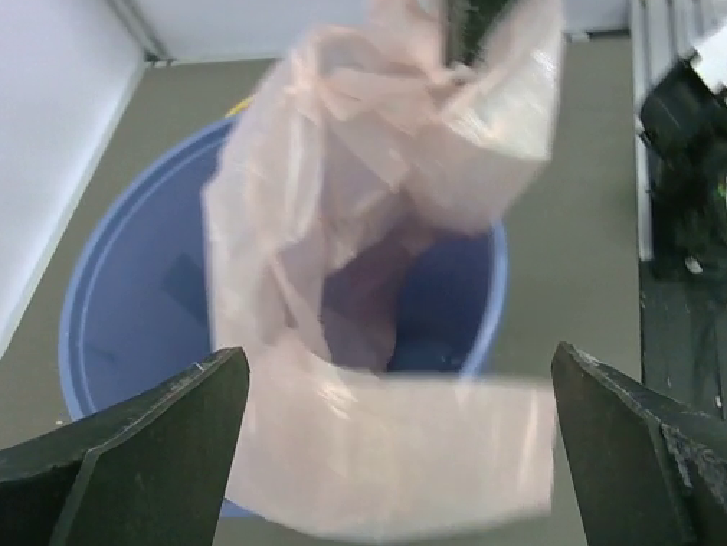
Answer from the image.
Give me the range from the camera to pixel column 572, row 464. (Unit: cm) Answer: approx. 13.0 cm
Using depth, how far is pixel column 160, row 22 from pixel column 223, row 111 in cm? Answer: approx. 22.9 cm
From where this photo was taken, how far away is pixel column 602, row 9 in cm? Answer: approx. 72.6 cm
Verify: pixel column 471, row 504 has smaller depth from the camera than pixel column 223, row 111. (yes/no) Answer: yes
